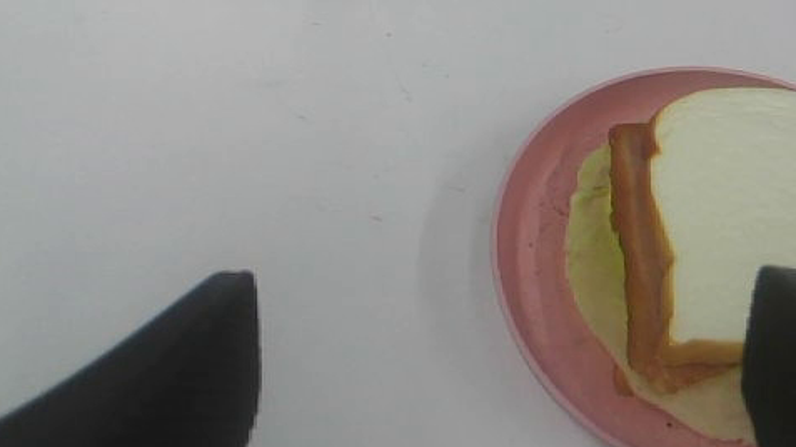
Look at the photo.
(1) Do I correct left or right to get aligned with the sandwich at (753, 229)?
Solution: Right.
(2) I want to know how far the round pink plate at (528, 247) is from the camera. Roughly is fine.
Solution: ~40 cm.
(3) which way to nudge the arm for the round pink plate at (528, 247), left or right
Solution: Right.
(4) Ignoring left-right and up-down, how far ahead of the fingers along the approach axis is the sandwich at (753, 229)? Roughly is fine.
Solution: ~21 cm.
